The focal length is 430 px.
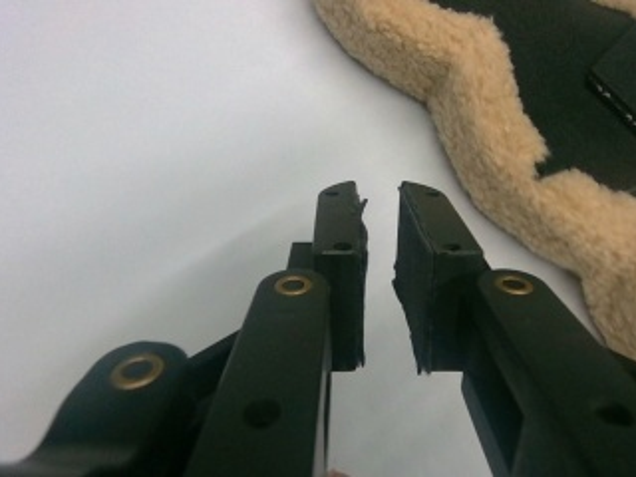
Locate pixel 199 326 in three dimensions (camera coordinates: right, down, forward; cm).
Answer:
(-3.6, 2.7, 13.4)

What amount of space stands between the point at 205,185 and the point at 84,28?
8.1 centimetres

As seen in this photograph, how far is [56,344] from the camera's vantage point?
0.422 ft

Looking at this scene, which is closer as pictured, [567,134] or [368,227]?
[368,227]

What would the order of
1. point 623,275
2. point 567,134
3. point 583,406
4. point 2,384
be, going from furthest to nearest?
point 567,134, point 623,275, point 2,384, point 583,406

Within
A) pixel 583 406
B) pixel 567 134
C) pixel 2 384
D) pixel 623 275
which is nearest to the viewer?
pixel 583 406

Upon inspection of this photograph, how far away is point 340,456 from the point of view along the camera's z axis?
0.407 feet

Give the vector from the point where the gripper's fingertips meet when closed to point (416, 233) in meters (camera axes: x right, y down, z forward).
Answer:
(0.008, 0.004, -0.018)

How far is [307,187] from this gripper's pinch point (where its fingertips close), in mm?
52

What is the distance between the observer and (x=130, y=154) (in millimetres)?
152

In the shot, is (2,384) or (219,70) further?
(219,70)

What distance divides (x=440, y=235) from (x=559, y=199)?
97mm

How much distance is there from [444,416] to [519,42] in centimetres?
16.2

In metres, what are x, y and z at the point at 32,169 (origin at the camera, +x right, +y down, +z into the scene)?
(-0.092, -0.022, 0.147)

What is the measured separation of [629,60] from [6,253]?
26.4 centimetres

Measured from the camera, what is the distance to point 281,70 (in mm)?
171

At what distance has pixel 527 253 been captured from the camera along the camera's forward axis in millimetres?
162

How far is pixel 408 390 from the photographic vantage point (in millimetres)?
132

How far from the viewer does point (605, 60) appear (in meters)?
0.192

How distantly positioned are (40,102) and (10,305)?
0.234 ft

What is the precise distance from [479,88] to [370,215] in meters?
0.065

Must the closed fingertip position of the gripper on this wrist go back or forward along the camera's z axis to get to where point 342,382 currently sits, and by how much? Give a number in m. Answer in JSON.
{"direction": "forward", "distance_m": 0.025}

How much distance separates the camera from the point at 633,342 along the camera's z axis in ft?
0.470

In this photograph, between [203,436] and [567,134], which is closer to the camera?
[203,436]

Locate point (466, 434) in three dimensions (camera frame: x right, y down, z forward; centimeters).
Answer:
(4.6, 6.0, 12.9)

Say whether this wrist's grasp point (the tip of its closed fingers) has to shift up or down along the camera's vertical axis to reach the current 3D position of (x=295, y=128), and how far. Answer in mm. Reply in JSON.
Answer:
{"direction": "up", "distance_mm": 37}

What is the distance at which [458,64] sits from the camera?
0.524 ft
